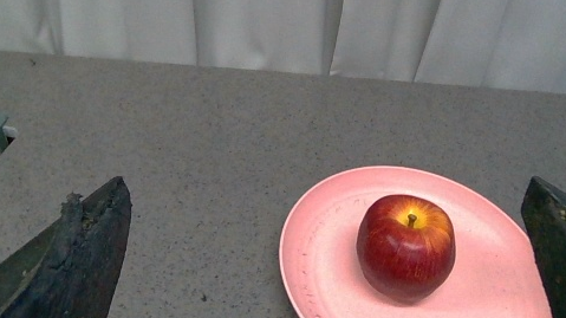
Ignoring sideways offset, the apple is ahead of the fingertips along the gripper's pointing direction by 7.1 in.
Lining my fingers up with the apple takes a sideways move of 3.4 in right.
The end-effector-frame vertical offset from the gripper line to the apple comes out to 7.7 in down.
